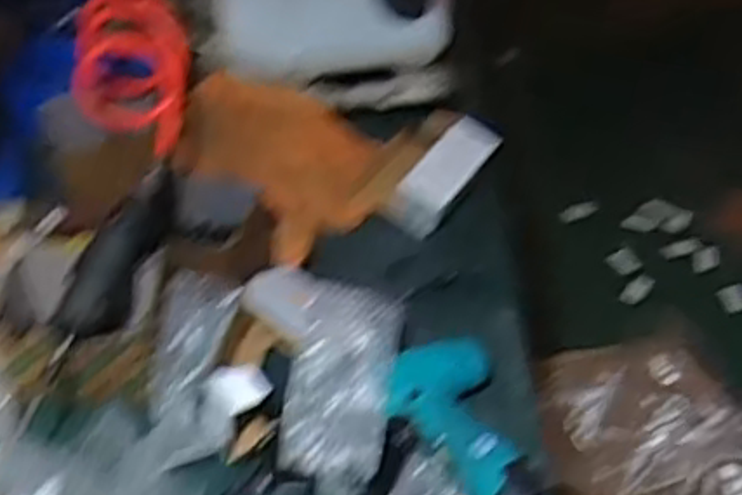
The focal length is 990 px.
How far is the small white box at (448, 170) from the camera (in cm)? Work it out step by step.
Endpoints: (481, 122), (399, 228)
True size ≈ 15.5 cm
Apparent size = √((481 - 399)² + (228 - 122)²) = 134 px
Depth = focal length × true size / apparent size = 990 × 15.5 / 134 = 114.5 cm
